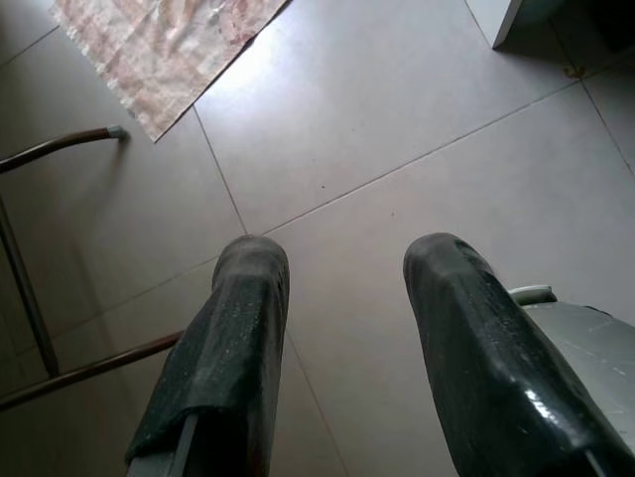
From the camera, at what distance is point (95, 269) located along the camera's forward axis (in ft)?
2.706

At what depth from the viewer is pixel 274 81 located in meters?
0.703

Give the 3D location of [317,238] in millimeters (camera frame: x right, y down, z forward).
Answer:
(-9, 1, 686)

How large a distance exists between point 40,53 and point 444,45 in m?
0.806

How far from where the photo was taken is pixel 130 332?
0.806m

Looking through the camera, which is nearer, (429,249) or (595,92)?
(429,249)

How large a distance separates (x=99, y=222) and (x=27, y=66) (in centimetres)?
36.8

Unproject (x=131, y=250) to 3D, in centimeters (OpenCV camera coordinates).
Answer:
(-38.2, 2.5, 79.9)

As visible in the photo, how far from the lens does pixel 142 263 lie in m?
0.794

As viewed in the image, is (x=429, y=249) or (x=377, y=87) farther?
(x=377, y=87)

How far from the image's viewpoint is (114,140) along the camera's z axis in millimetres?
787

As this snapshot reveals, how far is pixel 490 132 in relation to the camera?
62.2 cm

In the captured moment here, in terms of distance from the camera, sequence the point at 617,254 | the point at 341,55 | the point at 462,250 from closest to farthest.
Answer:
the point at 462,250 → the point at 617,254 → the point at 341,55

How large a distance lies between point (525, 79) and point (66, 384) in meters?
0.875

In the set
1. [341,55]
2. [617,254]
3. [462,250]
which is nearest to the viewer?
[462,250]

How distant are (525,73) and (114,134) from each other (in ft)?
2.380

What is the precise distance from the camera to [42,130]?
0.830m

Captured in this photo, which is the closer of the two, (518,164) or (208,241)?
(518,164)

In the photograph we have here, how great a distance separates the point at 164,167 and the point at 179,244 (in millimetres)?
150

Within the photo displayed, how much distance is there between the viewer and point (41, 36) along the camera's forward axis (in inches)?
32.46

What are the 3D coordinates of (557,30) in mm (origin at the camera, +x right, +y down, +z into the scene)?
(353, -313, 600)

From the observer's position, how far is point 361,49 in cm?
66.8

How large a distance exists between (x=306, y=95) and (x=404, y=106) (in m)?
0.169
